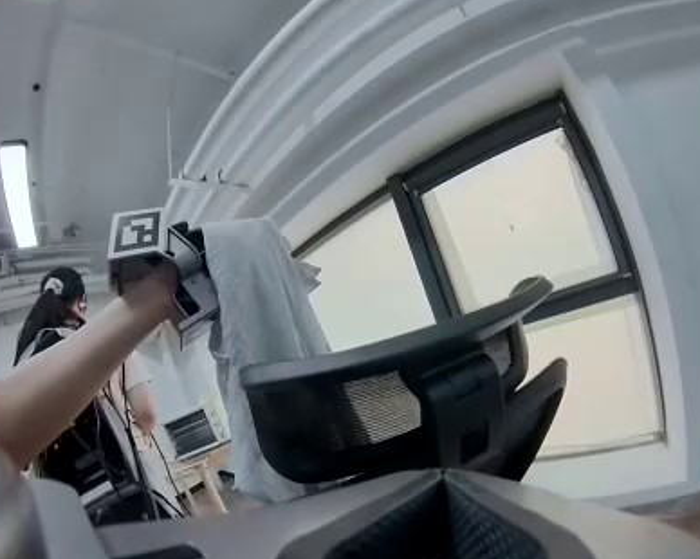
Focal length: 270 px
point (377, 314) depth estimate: 62.7 inches
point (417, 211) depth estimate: 54.1 inches
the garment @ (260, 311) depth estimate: 13.5 inches
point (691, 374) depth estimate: 14.7 inches
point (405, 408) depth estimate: 7.8 inches
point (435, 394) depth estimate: 6.1 inches
